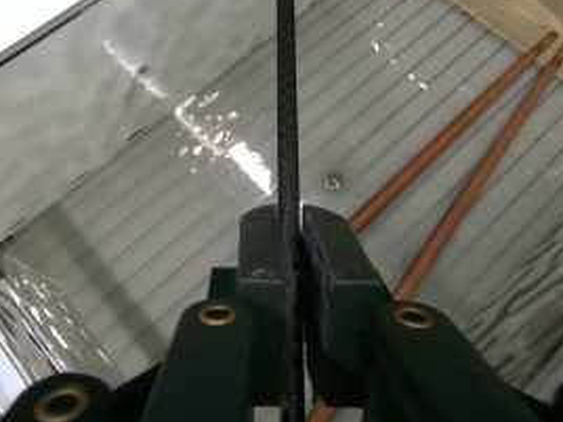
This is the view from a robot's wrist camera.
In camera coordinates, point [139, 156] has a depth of 0.197 meters.
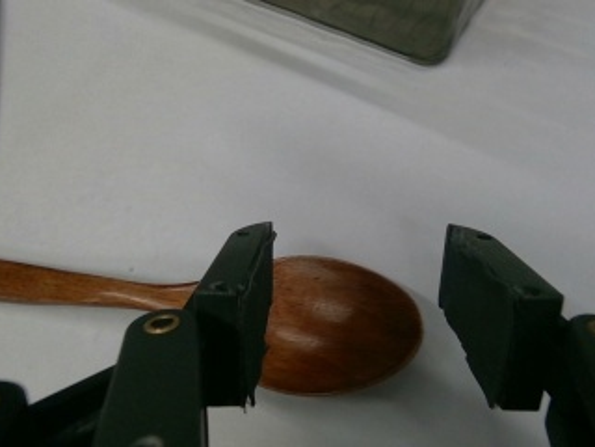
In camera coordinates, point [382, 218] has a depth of 0.142 meters.
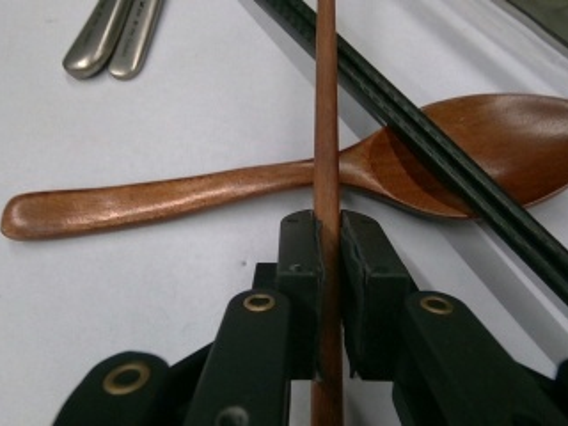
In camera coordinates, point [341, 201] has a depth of 0.124 meters.
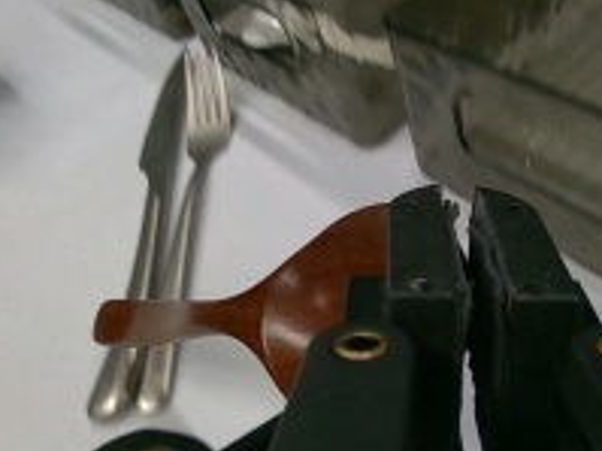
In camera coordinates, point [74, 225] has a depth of 0.333 meters.
